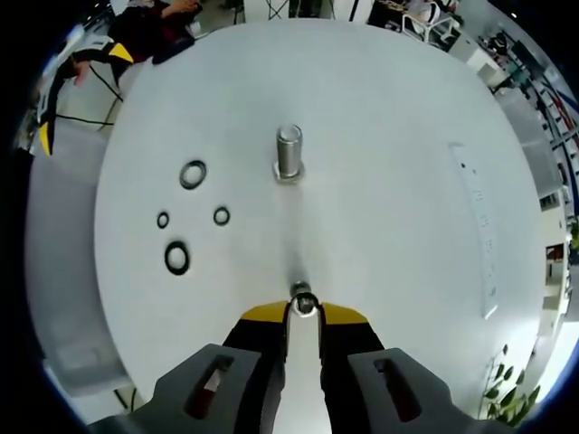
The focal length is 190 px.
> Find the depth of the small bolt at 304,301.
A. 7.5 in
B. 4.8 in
B.
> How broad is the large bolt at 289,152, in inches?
0.7 in
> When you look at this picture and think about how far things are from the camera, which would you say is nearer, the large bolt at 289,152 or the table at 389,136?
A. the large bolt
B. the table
A.
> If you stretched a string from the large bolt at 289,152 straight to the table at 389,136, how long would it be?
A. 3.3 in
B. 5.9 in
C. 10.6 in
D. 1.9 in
B.
